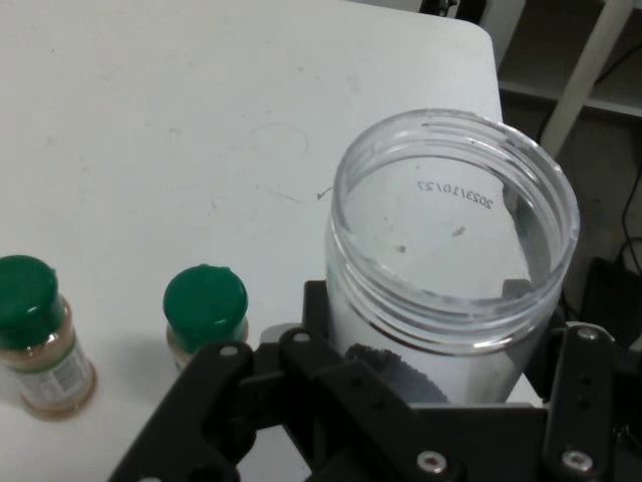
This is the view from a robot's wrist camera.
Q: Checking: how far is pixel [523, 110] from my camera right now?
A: ~137.7 cm
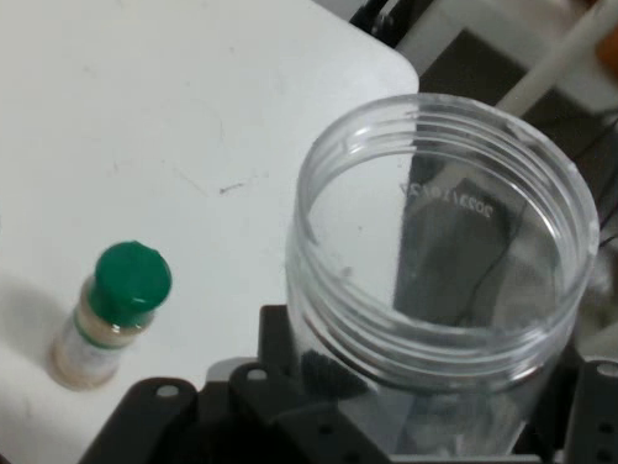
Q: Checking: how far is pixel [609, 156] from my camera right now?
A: ~136.4 cm
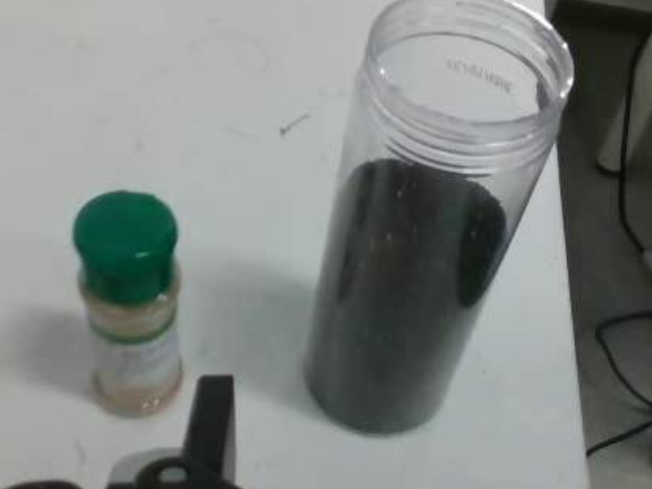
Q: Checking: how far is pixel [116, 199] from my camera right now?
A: ~33.4 cm
